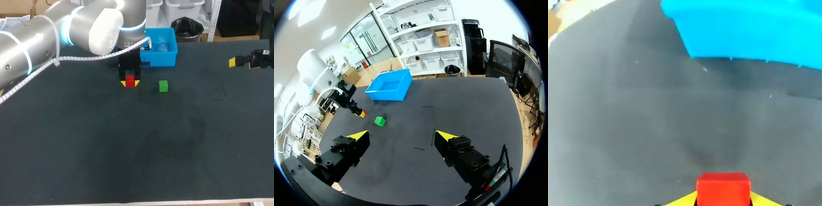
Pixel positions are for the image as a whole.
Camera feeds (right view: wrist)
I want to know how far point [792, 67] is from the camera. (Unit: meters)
I'd estimate 0.13 m.

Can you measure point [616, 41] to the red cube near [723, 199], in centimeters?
The distance is about 21 cm.

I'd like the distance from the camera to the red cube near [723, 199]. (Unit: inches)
It's 3 in away.

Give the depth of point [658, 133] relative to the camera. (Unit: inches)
Depth: 6 in.

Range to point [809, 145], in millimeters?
It's about 105 mm away.

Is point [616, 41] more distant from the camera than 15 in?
No

